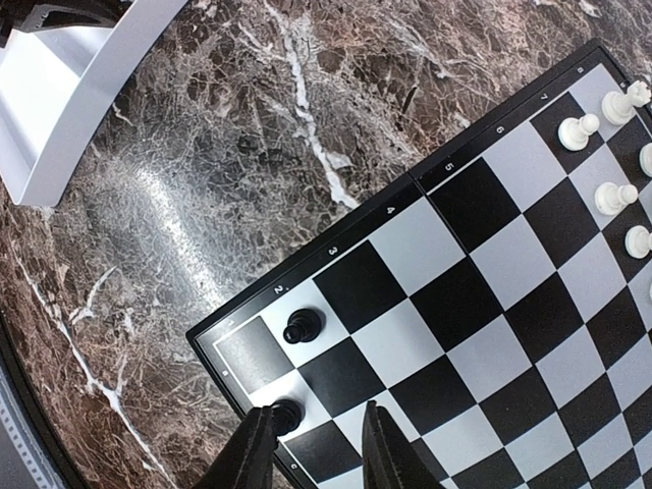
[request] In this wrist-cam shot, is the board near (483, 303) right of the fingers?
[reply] Yep.
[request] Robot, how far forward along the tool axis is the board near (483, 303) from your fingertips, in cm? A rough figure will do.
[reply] Approximately 6 centimeters.
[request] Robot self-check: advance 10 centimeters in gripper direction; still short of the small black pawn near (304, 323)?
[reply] Nope.
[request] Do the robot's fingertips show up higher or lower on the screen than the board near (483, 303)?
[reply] Lower.
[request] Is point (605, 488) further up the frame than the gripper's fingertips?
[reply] Nope.
